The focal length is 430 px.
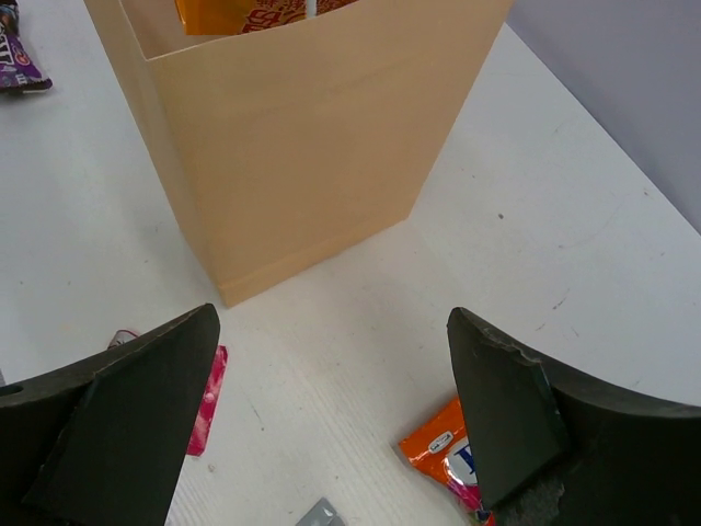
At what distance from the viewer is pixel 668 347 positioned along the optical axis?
446 mm

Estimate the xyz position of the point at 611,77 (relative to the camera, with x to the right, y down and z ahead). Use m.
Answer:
(0.322, -0.237, 0.524)

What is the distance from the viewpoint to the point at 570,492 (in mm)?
69

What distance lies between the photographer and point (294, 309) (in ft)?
1.309

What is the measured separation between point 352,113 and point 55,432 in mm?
213

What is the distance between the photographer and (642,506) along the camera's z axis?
0.184 feet

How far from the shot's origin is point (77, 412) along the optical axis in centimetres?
7.3

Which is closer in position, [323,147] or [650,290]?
[323,147]

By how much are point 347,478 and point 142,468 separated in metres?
0.288

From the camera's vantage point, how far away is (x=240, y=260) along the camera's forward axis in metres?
0.322

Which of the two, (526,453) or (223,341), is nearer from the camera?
(526,453)

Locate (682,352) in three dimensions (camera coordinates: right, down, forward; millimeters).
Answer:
(350, 87, 446)

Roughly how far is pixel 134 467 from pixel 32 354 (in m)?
0.336

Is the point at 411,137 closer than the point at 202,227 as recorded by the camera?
No

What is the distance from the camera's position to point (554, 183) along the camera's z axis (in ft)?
1.661

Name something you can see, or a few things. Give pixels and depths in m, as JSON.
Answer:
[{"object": "small orange packet", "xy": [444, 449], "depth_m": 0.348}]

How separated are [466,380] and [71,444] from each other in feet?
0.324

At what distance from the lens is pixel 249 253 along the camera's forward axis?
1.050 ft
